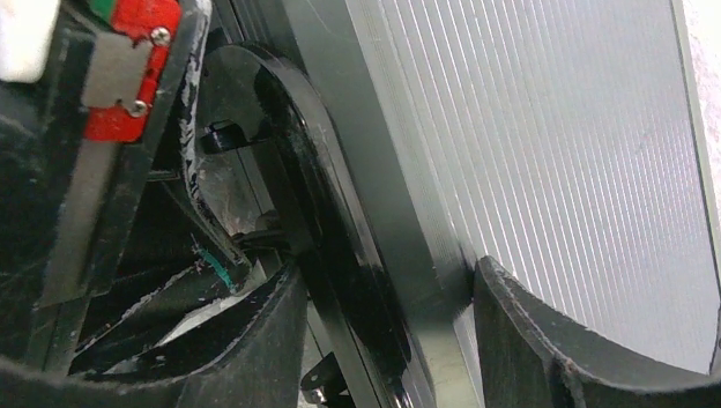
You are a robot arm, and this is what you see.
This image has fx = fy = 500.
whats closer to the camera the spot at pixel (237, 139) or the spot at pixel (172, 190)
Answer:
the spot at pixel (172, 190)
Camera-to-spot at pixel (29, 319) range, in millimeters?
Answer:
roughly 69 millimetres
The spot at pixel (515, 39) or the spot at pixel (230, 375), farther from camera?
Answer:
the spot at pixel (515, 39)
